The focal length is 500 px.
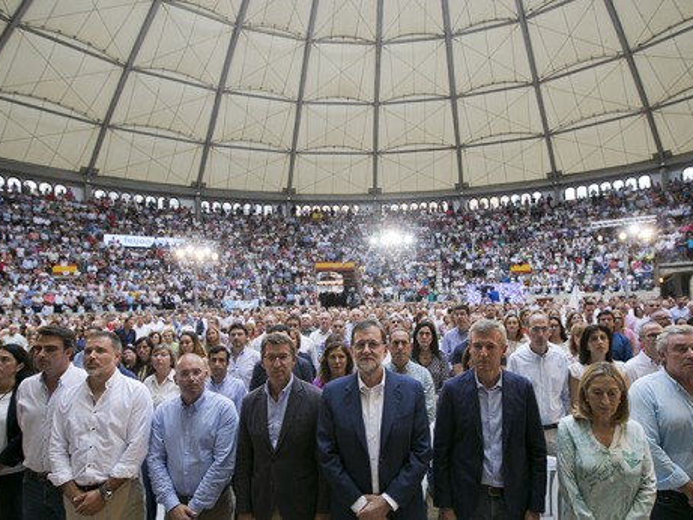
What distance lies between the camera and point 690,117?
2811 centimetres

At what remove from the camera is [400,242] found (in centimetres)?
3497

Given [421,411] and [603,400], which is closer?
[603,400]

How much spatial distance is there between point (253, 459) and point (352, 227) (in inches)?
1405

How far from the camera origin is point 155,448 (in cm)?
386

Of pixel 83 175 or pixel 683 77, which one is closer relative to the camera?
pixel 683 77

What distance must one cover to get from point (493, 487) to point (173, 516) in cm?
227

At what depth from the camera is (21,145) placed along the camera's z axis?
2906 cm

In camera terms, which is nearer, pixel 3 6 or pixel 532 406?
pixel 532 406

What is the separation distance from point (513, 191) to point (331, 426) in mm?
36044

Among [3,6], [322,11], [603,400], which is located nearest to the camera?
[603,400]

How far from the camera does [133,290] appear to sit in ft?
90.8

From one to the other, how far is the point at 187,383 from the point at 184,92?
2999 cm

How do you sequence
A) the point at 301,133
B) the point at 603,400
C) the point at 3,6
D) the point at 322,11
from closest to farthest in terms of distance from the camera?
the point at 603,400 → the point at 3,6 → the point at 322,11 → the point at 301,133

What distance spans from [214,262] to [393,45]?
1786cm

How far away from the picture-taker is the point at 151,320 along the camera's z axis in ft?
52.4

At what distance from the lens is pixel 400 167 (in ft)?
121

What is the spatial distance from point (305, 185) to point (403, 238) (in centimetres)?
1021

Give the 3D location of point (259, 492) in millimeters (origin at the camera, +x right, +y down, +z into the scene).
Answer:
(-612, 1642, 3552)

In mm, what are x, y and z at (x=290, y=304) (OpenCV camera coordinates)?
(-3511, 2823, 31941)

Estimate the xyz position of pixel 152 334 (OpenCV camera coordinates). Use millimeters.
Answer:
(-2847, 1095, 7459)

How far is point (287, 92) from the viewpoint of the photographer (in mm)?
31790

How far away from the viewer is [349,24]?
29.1 meters
